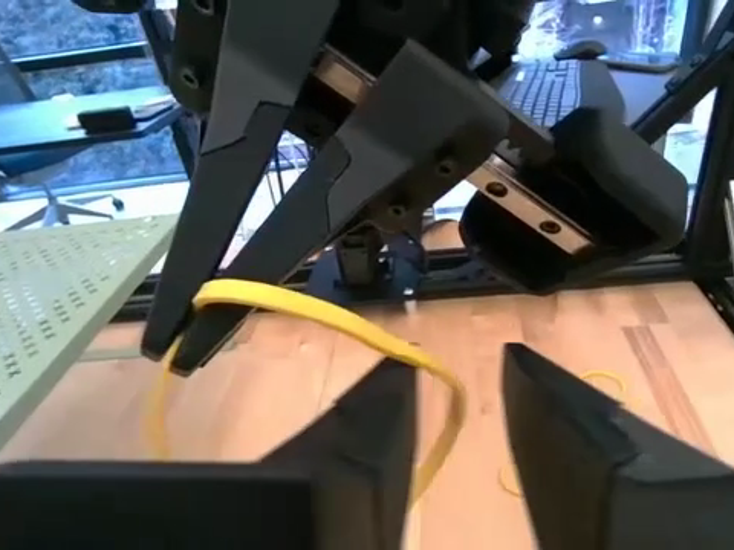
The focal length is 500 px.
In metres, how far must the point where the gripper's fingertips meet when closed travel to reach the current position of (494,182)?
0.057

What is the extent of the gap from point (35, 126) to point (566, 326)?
2.203m

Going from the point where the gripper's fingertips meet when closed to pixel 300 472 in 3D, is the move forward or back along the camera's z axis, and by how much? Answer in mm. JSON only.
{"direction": "back", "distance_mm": 72}

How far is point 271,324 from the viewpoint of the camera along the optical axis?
0.555 metres

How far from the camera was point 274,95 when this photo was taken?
0.101m

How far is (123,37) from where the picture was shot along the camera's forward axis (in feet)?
10.232

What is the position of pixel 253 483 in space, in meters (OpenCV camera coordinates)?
(-0.008, 0.015, 0.036)

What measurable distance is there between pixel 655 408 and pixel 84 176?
3537 mm

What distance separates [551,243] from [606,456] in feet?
0.367

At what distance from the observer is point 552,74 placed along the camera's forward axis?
2.963 ft

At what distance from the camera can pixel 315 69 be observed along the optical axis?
0.423 feet

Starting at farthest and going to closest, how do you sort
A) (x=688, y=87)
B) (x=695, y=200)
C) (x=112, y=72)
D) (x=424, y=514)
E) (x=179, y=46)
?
(x=112, y=72), (x=695, y=200), (x=688, y=87), (x=424, y=514), (x=179, y=46)

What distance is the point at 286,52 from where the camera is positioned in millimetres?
100

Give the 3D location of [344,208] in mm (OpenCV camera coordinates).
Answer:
(-4, -13, 102)

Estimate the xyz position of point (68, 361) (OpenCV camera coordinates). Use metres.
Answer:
(-0.178, 0.052, 0.311)

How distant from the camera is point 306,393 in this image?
1.493ft

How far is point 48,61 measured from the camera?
10.375 feet

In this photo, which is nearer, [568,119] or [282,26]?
[282,26]

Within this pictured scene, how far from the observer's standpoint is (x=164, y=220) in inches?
17.61

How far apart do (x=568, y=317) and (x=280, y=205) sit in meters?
0.441

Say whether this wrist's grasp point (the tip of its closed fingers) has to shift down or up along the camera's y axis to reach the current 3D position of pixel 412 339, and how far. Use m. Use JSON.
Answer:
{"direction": "down", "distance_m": 0.045}

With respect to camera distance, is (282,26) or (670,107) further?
(670,107)

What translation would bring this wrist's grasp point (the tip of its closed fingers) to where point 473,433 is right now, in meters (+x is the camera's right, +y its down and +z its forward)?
(0.064, 0.105, 0.276)

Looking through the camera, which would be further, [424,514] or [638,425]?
[424,514]

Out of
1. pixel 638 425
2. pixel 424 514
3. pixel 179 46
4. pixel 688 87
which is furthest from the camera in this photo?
pixel 688 87

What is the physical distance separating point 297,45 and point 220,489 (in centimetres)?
8.8

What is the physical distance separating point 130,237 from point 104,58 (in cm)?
333.6
